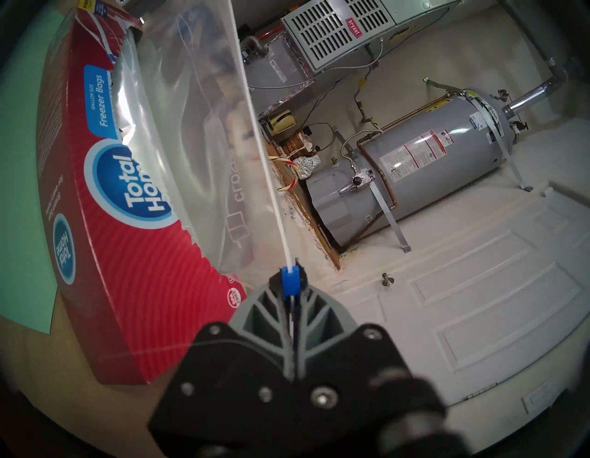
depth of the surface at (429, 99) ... 1.7 meters
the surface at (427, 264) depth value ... 1.2 meters
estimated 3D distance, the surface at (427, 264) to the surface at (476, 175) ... 0.8 meters
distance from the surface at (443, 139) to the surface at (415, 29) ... 0.7 meters
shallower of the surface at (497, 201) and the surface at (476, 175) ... the surface at (497, 201)
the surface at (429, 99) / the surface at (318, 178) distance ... 1.2 meters
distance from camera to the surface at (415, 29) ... 1.1 meters
